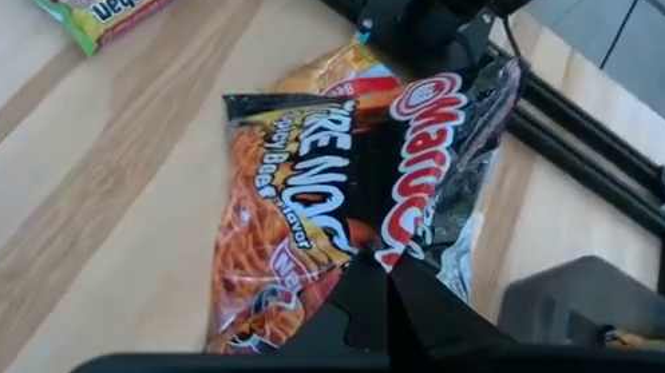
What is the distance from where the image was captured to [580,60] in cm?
54.7

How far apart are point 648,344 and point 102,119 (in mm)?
485

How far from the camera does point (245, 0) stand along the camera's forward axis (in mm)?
385

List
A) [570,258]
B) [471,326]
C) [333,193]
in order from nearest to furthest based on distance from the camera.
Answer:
[471,326] < [333,193] < [570,258]

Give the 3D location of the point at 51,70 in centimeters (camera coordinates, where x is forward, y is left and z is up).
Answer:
(30.5, 19.9, 8.2)

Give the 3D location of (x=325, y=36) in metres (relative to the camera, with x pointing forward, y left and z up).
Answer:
(0.404, 0.006, 0.139)

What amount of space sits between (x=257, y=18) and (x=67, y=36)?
0.492ft

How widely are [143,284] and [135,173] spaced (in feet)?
0.256

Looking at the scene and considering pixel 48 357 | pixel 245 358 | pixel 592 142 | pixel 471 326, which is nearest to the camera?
pixel 245 358

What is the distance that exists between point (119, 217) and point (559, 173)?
43.2 centimetres

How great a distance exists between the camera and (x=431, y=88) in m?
0.127

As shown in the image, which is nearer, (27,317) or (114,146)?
(27,317)

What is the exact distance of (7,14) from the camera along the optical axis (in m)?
0.306

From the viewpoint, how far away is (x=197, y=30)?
1.175 ft

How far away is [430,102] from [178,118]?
25.3cm

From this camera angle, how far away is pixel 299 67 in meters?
0.383

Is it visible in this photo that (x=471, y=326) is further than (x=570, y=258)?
No

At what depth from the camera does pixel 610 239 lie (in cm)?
46.5

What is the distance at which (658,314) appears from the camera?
36.7cm

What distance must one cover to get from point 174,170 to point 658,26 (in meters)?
2.875

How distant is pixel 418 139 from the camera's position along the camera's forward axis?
0.117 metres

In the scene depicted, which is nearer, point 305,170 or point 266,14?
point 305,170

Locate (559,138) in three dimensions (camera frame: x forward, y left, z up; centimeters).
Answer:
(46.1, -24.3, 5.1)
